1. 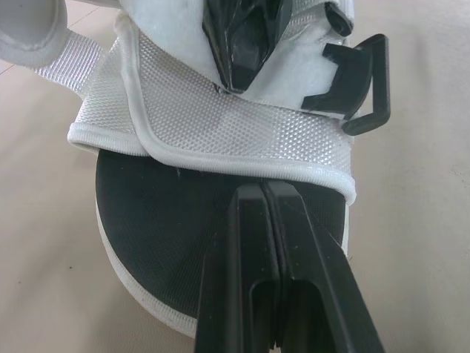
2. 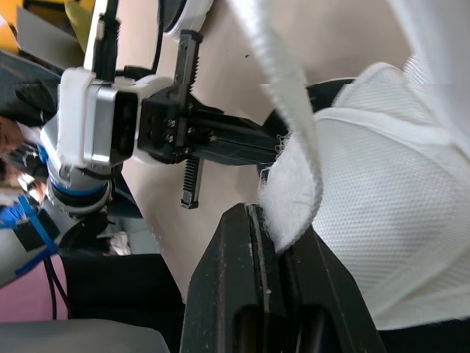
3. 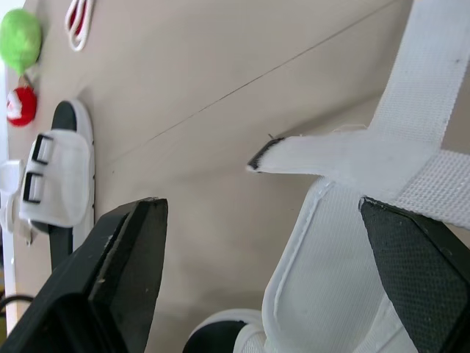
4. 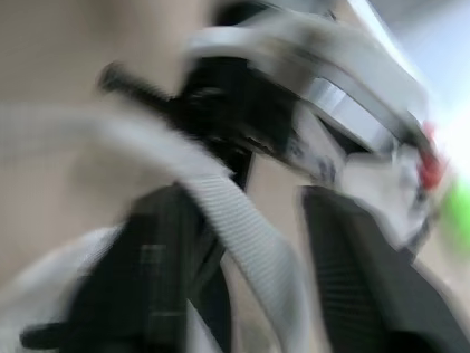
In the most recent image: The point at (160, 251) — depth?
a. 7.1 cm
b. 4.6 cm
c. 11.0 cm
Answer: a
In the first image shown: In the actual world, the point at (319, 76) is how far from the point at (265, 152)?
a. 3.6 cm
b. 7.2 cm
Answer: a
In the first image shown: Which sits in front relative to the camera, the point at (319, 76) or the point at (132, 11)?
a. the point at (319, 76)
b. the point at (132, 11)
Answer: b
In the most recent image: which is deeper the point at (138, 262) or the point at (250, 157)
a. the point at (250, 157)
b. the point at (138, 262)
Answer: a
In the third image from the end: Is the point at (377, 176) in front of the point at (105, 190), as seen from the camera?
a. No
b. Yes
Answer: b
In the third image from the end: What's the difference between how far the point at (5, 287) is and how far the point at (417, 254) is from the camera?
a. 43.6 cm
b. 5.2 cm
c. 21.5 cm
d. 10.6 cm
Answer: c
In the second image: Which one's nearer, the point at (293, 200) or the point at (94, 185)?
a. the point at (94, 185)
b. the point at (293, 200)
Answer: b
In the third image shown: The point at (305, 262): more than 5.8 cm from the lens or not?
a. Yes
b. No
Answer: a
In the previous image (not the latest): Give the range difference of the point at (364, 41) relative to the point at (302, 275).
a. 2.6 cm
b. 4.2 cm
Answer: a
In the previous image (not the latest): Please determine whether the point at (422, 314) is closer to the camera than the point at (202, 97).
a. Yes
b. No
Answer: a
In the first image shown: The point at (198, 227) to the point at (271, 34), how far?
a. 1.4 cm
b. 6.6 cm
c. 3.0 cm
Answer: b
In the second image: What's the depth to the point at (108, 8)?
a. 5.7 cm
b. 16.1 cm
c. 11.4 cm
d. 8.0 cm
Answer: b
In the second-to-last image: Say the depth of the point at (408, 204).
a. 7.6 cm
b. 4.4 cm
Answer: a
